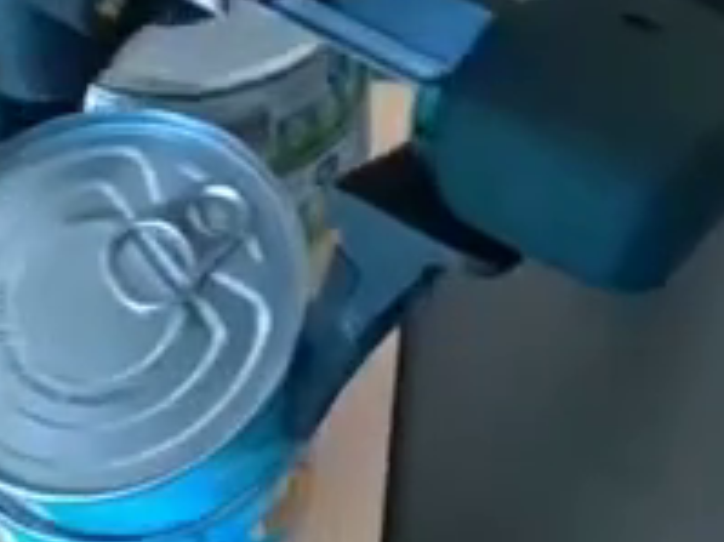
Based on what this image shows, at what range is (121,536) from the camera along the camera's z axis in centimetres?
23.3

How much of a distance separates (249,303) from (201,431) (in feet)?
0.093

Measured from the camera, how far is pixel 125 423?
225 mm

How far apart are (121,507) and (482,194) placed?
94mm

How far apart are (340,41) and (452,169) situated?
0.110 ft

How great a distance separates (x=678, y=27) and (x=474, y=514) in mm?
162

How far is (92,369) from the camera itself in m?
0.231

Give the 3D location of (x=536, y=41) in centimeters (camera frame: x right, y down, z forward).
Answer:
(2.5, -3.4, 18.8)

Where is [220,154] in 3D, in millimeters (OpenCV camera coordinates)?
(-30, -24, 249)

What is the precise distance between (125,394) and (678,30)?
0.117 meters

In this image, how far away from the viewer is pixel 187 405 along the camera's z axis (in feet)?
0.742

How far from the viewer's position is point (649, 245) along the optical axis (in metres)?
0.180

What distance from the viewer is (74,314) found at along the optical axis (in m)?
0.236

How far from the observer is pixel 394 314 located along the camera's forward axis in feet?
0.745

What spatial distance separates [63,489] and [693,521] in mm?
180

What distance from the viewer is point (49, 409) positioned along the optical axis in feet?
0.747

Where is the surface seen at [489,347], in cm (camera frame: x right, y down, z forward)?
(3.7, 2.4, 36.1)

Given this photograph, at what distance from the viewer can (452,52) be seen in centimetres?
19.6
